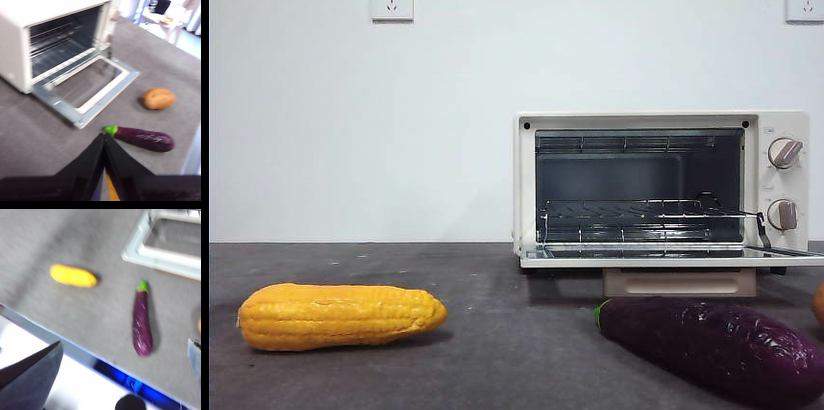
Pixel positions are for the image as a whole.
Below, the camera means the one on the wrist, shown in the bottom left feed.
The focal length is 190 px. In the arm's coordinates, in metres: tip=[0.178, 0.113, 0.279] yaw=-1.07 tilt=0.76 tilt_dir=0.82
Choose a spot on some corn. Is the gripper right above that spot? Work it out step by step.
Corn: at (73, 276)
Spot straight below the gripper: (164, 366)
Error right in the picture ≈ -0.206 m
Error up in the picture ≈ 0.209 m
Picture right, in the arm's axes = (cos(yaw), sin(yaw)) = (cos(-1.07), sin(-1.07)) = (0.480, -0.877)
Picture up, in the arm's axes = (-sin(yaw), cos(yaw)) = (0.877, 0.480)
Move = error right * picture right + error up * picture up = -0.206 * (0.480, -0.877) + 0.209 * (0.877, 0.480) = (0.084, 0.281) m
Goal = tip + move = (0.178, 0.113) + (0.084, 0.281) = (0.262, 0.394) m
Length of the move = sqrt(0.084^2 + 0.281^2) = 0.293 m
Lined up (within 0.02 m)? 0.293 >= 0.02, so no
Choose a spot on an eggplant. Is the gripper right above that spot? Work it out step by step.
Eggplant: at (142, 319)
Spot straight below the gripper: (164, 366)
Error right in the picture ≈ -0.036 m
Error up in the picture ≈ 0.088 m
Picture right, in the arm's axes = (cos(yaw), sin(yaw)) = (cos(-1.07), sin(-1.07)) = (0.480, -0.877)
Picture up, in the arm's axes = (-sin(yaw), cos(yaw)) = (0.877, 0.480)
Move = error right * picture right + error up * picture up = -0.036 * (0.480, -0.877) + 0.088 * (0.877, 0.480) = (0.060, 0.074) m
Goal = tip + move = (0.178, 0.113) + (0.060, 0.074) = (0.238, 0.187) m
Length of the move = sqrt(0.060^2 + 0.074^2) = 0.095 m
Lined up (within 0.02 m)? 0.095 >= 0.02, so no
